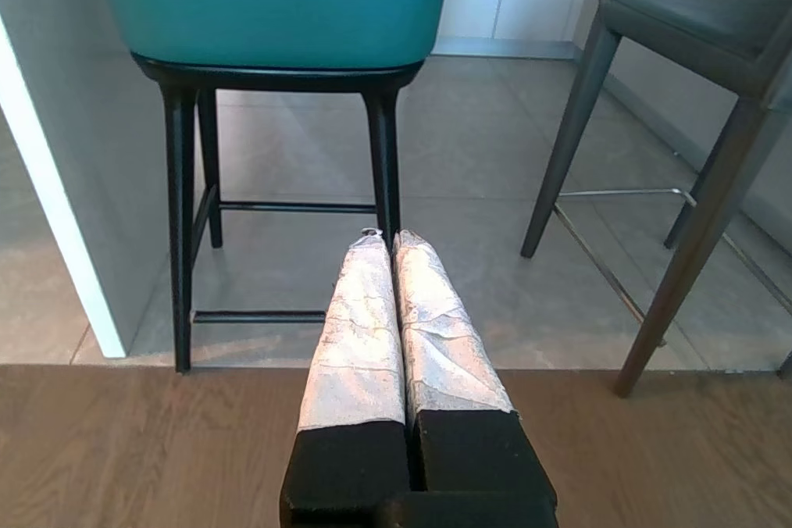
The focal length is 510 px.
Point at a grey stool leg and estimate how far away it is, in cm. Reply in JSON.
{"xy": [601, 42], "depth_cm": 90.3}
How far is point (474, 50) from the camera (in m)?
2.339
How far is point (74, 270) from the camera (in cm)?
80.7
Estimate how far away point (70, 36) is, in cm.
71.6
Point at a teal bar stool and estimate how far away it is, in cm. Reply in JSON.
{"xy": [296, 41], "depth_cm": 55.3}
